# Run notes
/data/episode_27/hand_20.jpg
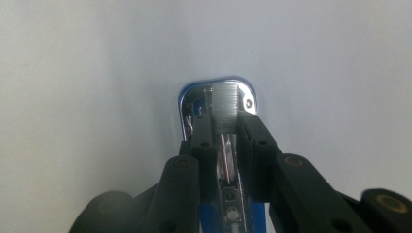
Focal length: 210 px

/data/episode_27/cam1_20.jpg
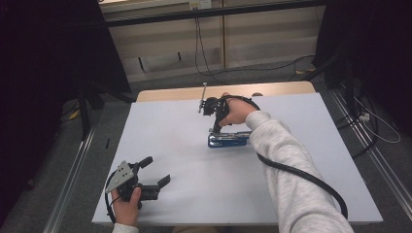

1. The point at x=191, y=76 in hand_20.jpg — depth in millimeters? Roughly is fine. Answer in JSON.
{"result_mm": 163}
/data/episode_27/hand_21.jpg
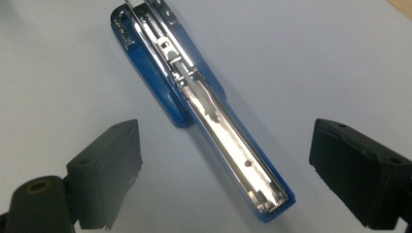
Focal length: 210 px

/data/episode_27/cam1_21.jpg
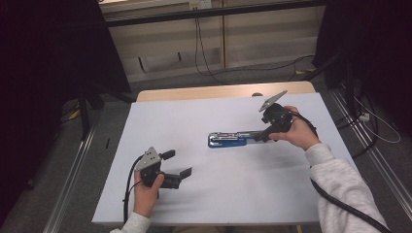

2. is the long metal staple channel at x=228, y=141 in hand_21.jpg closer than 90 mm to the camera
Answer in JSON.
{"result": false}
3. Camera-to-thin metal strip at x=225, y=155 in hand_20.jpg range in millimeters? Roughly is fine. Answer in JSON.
{"result_mm": 114}
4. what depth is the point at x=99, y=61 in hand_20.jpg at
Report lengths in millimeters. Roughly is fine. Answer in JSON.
{"result_mm": 164}
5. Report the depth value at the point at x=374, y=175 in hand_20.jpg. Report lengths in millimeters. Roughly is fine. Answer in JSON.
{"result_mm": 165}
